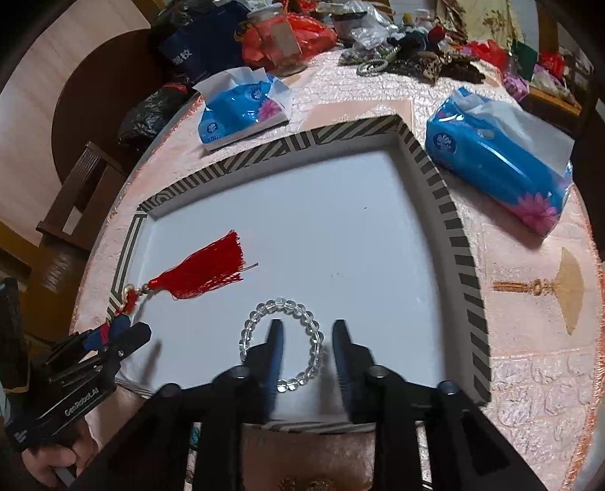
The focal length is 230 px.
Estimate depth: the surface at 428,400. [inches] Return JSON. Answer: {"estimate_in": 2.3}
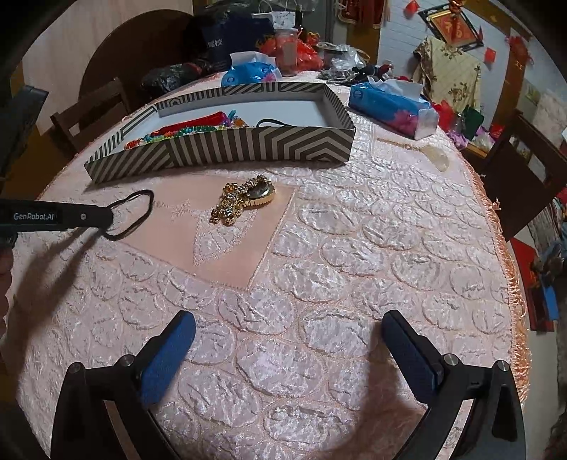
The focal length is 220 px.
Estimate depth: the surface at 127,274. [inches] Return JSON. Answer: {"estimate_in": 5.0}
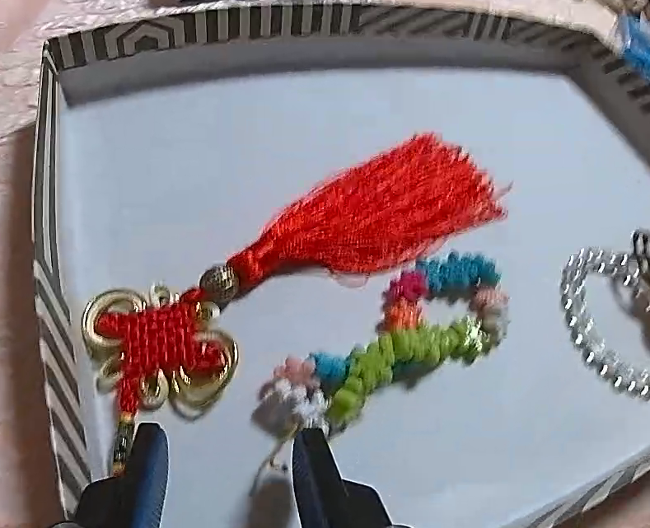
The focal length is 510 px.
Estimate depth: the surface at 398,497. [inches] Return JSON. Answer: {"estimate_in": 5.2}
